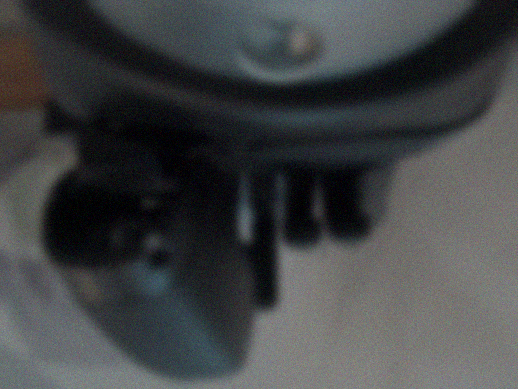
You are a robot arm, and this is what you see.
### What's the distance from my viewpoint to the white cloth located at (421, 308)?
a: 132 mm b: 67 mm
a

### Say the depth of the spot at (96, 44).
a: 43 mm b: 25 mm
a

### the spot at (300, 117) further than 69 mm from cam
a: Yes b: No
b

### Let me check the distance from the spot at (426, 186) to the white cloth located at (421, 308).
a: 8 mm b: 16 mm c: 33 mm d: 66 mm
d

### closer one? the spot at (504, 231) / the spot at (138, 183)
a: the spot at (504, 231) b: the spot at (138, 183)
b

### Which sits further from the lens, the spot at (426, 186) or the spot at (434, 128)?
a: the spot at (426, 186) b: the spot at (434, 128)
a

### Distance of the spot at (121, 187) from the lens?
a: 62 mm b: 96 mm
a

